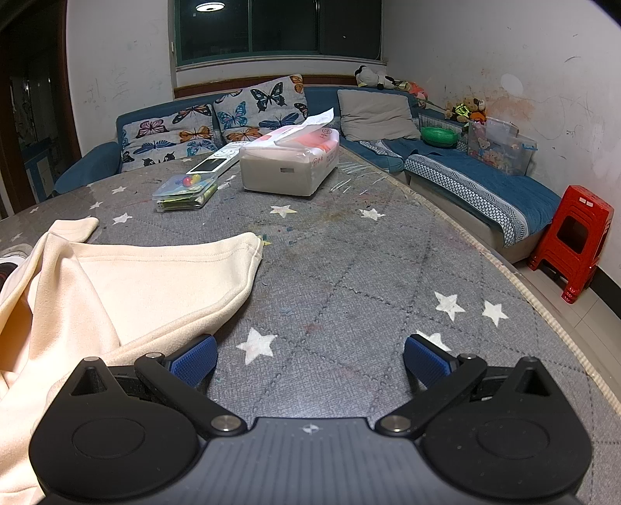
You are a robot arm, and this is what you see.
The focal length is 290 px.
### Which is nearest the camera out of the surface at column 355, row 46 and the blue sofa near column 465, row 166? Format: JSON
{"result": "blue sofa near column 465, row 166"}

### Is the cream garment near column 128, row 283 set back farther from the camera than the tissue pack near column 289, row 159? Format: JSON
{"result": false}

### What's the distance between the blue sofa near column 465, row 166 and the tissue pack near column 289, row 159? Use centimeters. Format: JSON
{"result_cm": 150.1}

